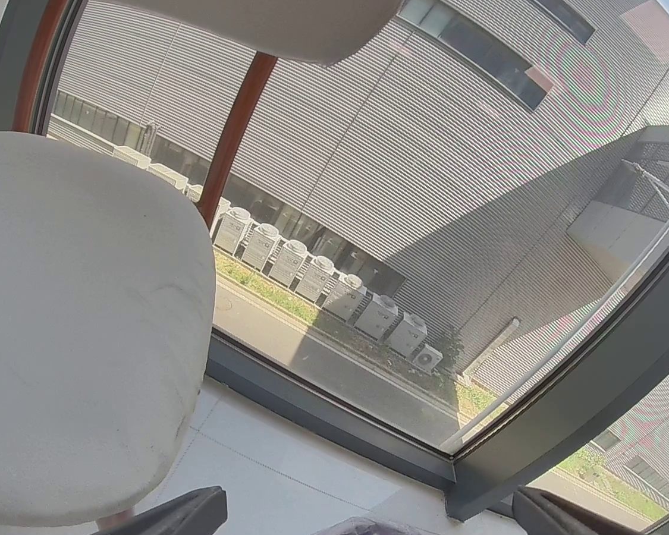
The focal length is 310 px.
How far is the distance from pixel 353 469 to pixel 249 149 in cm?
71.6

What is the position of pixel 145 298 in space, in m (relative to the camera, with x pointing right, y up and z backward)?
(-0.107, -0.013, -0.161)

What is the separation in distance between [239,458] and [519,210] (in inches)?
28.39

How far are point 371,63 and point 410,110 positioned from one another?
103mm

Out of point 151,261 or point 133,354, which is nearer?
point 133,354

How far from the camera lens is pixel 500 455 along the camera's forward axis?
1.869ft

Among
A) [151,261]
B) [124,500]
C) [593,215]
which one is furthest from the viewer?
[593,215]

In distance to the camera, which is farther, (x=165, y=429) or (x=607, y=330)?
(x=607, y=330)

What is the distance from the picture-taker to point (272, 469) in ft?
1.707

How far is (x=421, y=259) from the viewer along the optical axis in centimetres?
60.2

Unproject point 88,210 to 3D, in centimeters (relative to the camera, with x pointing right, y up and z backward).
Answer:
(-18.1, 5.1, -20.1)

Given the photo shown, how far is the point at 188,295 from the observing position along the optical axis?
188 millimetres

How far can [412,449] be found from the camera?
0.681 meters

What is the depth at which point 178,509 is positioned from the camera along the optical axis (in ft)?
0.205

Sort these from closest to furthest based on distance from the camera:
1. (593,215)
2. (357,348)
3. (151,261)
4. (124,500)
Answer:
(124,500) < (151,261) < (593,215) < (357,348)

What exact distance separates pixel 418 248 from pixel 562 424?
475 mm

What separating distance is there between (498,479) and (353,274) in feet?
1.870

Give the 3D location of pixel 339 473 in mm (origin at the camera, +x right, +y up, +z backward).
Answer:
(6, -451, -582)

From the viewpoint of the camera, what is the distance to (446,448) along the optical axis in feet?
2.311

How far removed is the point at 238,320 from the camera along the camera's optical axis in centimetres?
71.5

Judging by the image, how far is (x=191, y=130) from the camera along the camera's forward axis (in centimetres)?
58.2

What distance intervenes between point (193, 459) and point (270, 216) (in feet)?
1.613

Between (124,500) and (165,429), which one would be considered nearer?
(124,500)
